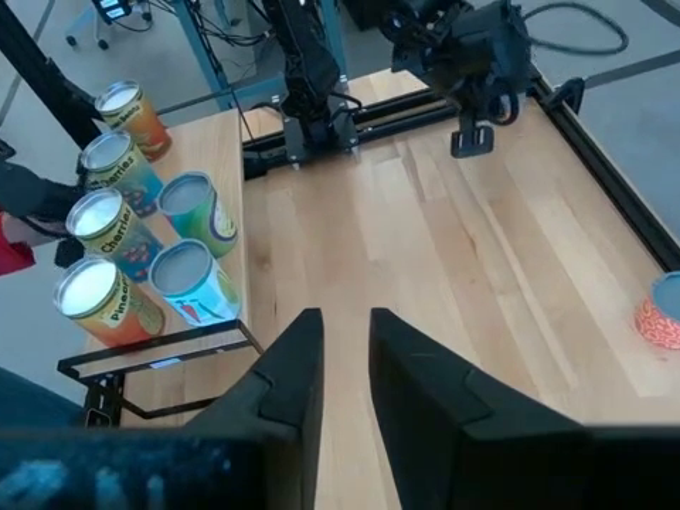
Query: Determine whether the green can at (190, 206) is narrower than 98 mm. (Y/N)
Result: Y
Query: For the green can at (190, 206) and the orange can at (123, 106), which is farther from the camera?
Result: The orange can
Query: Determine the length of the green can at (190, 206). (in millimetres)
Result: 102 mm
